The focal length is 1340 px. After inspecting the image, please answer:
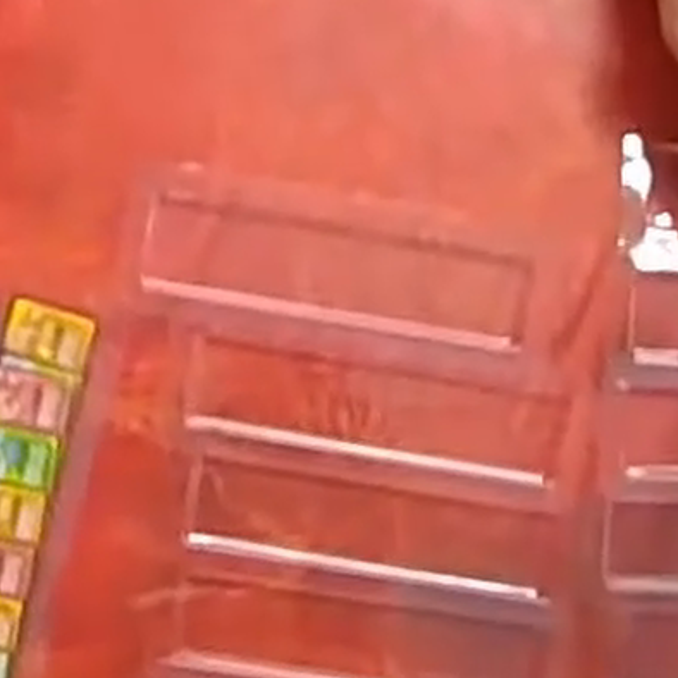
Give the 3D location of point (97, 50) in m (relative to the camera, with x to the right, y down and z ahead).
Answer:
(-0.075, -0.089, 0.431)

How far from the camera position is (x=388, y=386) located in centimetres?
44.3

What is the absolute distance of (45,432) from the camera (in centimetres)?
40.7

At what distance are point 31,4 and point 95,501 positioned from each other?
0.156 meters

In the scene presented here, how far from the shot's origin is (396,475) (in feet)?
1.455

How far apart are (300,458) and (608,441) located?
0.334ft

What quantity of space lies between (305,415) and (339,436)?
0.013m

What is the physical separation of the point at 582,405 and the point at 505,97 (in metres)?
0.102

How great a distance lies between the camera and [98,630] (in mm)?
430

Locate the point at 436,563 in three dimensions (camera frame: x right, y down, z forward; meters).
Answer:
(0.033, 0.076, 0.444)

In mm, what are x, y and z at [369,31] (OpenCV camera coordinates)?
(10, -96, 439)

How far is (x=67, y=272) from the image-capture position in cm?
43.4

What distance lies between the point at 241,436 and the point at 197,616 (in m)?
0.062

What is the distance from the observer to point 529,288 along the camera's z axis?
44.3 centimetres

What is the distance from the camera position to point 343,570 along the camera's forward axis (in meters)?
0.435

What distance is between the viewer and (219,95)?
17.08 inches

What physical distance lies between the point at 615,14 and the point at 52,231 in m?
0.196

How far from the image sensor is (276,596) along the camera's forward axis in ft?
1.436
